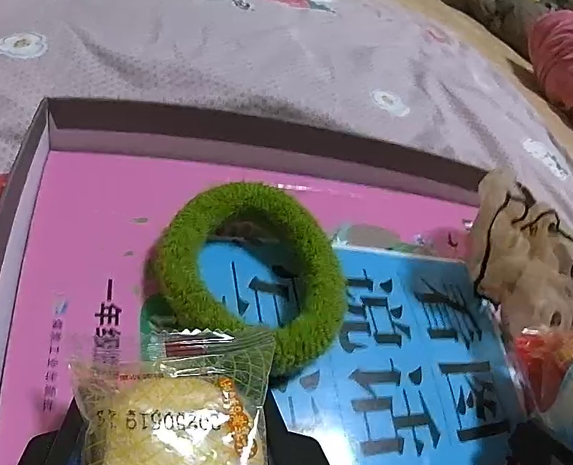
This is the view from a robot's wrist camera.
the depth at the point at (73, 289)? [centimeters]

14.4cm

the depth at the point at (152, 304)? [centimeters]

15.3cm

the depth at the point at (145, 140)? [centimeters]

20.0cm

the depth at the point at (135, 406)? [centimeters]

8.3cm

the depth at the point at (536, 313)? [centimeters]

18.4cm

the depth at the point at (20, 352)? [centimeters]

12.0cm

